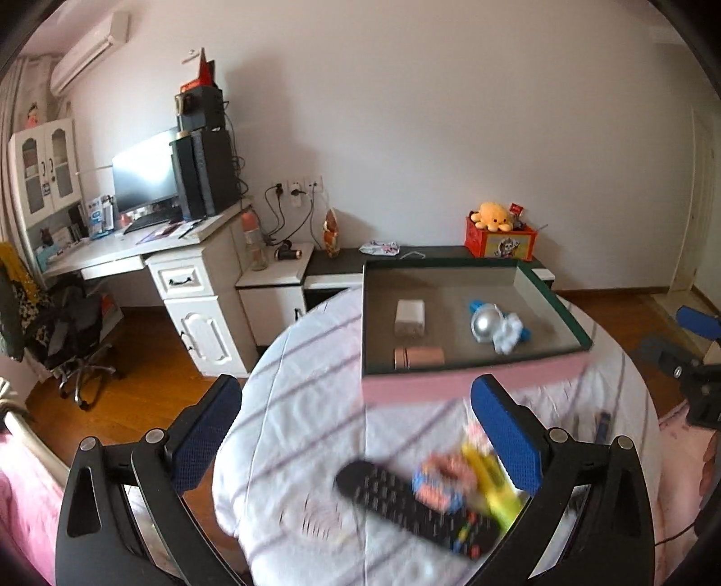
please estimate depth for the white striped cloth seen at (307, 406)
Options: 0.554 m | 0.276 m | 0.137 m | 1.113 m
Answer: 0.276 m
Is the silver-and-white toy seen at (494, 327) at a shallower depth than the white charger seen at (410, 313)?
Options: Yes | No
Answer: Yes
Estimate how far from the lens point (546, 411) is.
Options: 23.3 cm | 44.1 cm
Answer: 23.3 cm
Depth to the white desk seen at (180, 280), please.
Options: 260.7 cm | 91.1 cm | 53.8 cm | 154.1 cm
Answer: 91.1 cm
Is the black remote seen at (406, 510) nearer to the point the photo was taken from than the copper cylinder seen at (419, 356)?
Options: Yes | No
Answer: Yes
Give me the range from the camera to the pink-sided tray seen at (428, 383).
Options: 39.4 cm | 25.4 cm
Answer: 25.4 cm
